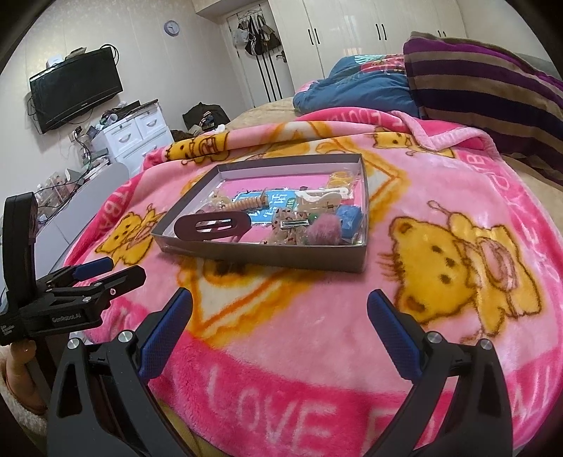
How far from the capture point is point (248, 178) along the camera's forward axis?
1.432 feet

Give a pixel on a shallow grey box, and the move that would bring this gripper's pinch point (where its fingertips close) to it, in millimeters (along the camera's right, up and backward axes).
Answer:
(267, 256), offset (-14, 11, -103)

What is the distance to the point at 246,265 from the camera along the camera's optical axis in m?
0.255

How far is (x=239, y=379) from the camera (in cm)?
15.8

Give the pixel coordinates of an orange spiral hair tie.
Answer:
(246, 204)

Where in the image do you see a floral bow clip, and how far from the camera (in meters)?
(292, 225), 0.251 meters

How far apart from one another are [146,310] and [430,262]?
0.345m

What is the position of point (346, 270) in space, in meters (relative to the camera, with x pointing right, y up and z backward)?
(0.070, -0.041, -0.217)

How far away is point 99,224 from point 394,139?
771 millimetres

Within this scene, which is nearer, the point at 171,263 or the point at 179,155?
the point at 171,263

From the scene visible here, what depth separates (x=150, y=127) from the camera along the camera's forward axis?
125.6 centimetres

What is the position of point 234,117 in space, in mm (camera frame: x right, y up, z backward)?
(-683, 1697, -2822)

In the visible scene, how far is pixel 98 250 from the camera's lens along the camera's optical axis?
1.198 feet

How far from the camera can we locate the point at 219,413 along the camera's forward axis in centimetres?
13.9

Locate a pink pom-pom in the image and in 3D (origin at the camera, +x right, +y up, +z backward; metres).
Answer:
[326,229], at (0.044, 0.003, -0.208)

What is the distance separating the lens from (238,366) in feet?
0.548

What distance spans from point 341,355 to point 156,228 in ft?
1.025

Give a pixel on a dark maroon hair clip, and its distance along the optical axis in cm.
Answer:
(211, 227), 26.0 cm

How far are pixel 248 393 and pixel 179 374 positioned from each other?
0.253 feet

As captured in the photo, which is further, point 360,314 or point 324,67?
point 324,67

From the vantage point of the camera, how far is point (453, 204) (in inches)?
9.45

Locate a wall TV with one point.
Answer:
[76,88]

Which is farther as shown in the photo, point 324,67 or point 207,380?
point 324,67
